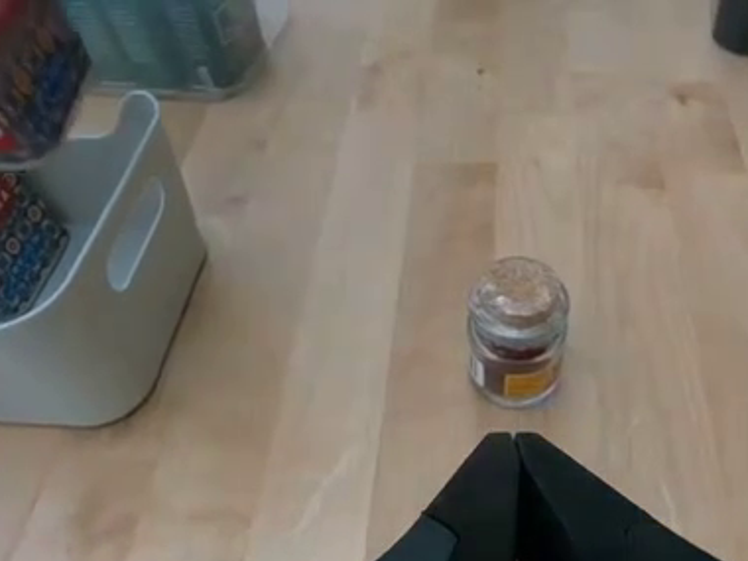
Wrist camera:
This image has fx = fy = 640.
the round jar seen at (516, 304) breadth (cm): 3.7
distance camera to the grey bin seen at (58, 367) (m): 0.243
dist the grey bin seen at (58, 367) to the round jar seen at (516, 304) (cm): 17.6
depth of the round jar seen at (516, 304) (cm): 23.5
